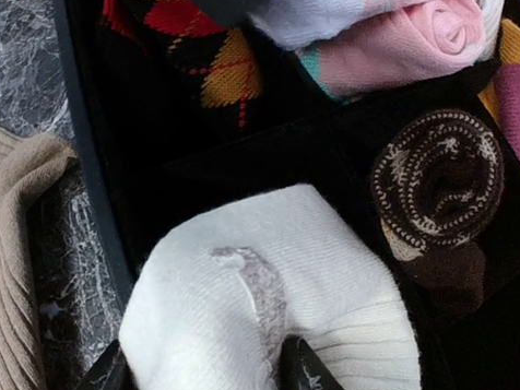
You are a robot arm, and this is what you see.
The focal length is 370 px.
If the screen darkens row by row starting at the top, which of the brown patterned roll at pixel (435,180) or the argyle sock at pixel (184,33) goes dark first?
The argyle sock.
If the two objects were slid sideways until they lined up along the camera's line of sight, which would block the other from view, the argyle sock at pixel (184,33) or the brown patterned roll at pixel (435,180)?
The brown patterned roll.
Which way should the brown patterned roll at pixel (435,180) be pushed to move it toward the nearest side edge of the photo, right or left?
Right.
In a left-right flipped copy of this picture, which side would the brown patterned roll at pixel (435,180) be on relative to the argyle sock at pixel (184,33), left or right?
Left.
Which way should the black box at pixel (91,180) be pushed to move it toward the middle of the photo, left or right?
Right.
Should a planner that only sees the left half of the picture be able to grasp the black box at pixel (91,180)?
Yes.
